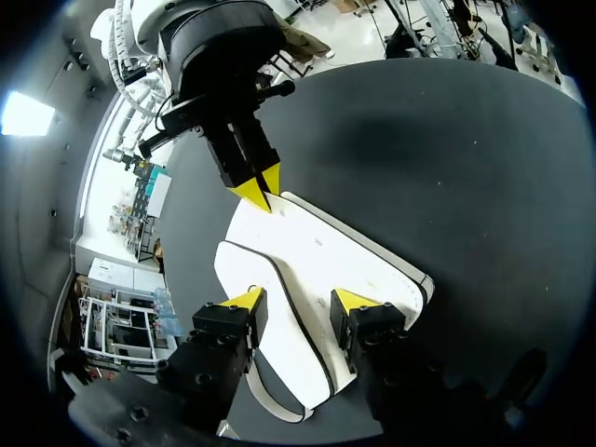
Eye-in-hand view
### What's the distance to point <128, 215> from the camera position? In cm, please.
395cm

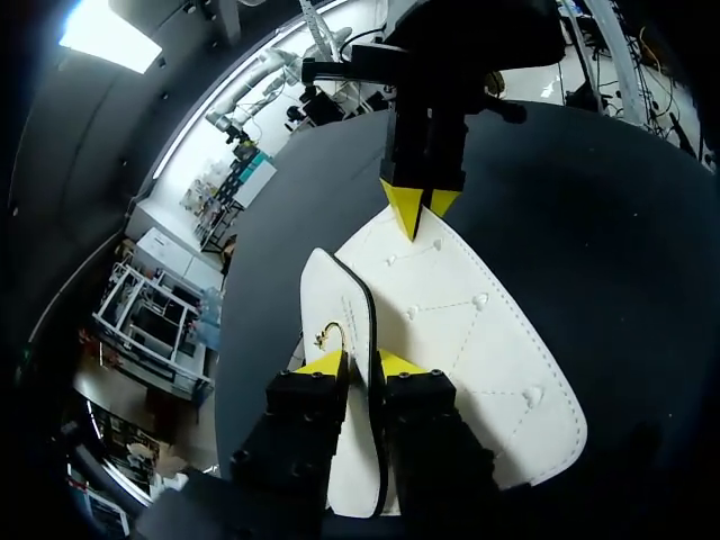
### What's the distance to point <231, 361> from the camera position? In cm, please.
38cm

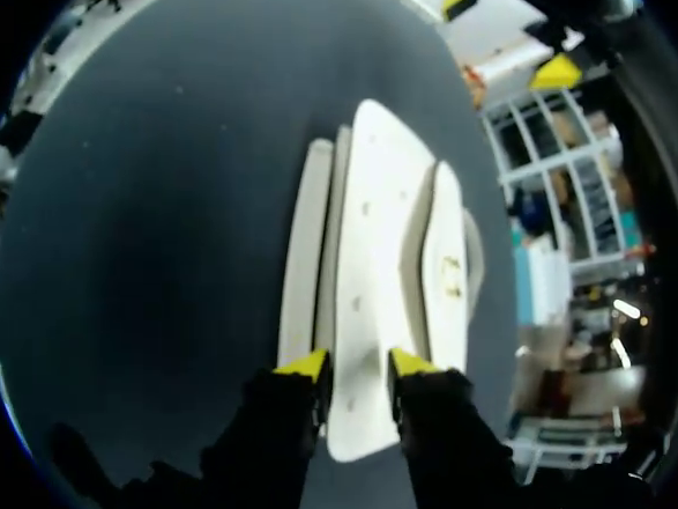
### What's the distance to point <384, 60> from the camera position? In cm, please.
28cm

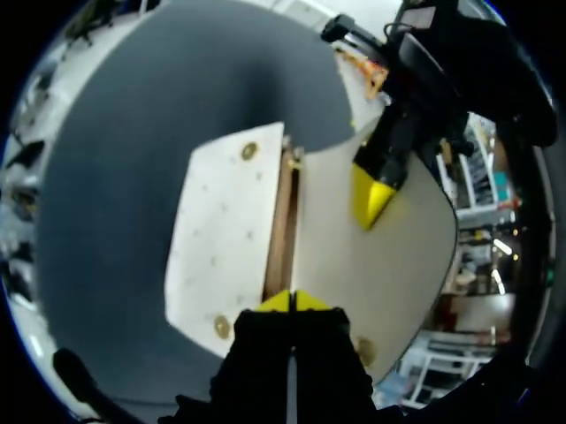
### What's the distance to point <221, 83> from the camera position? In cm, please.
27cm

